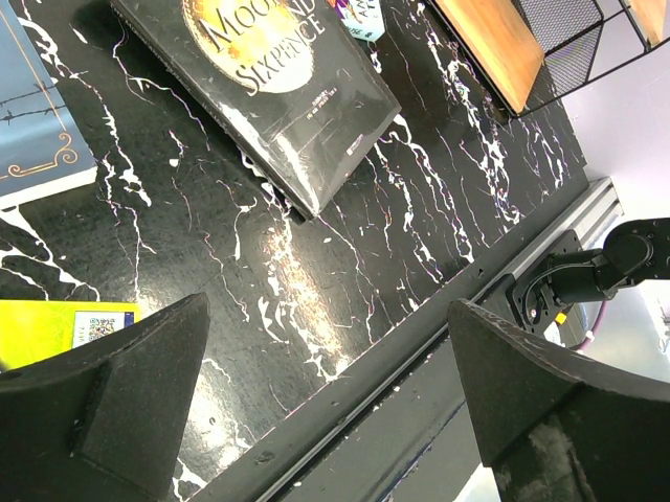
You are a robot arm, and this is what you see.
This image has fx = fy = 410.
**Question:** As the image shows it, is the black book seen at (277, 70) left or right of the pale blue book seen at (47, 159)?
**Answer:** Right.

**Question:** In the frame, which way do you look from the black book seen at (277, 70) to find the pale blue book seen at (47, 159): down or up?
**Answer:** Down.

